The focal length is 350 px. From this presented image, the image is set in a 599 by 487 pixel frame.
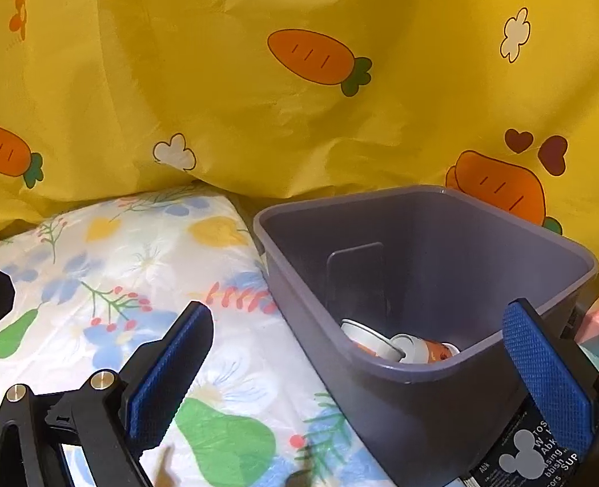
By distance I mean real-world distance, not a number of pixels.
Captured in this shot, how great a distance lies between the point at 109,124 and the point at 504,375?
0.504 m

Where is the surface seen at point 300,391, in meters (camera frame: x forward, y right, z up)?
(0.235, -0.002, -0.105)

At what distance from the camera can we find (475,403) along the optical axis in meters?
0.195

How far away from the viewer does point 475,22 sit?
35.3 centimetres

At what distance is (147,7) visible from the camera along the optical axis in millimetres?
356

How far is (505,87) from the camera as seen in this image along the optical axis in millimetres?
334

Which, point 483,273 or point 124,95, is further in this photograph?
point 124,95

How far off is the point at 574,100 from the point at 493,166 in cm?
14.3

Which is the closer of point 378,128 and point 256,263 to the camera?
point 256,263

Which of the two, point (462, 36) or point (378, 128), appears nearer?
point (462, 36)

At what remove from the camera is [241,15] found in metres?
0.434

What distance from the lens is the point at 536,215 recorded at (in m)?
0.378

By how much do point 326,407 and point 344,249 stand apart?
19.0 cm

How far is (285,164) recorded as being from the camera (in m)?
0.547

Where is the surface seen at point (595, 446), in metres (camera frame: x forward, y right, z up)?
(0.041, 0.053, -0.041)

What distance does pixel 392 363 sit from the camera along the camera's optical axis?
14.8 centimetres

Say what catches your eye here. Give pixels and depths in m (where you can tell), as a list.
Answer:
- grey-purple plastic bin (472, 383): 0.174 m
- black printed packet (529, 457)

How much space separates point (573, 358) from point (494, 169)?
39.5 cm
